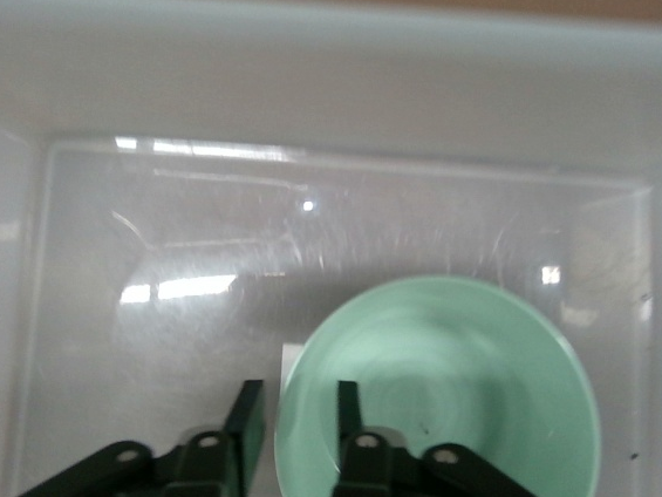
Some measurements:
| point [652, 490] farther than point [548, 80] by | 0.07 m. |
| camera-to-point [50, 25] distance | 0.13 m. |
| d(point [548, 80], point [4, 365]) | 0.25 m. |
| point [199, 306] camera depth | 0.21 m. |
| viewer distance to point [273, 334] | 0.22 m. |
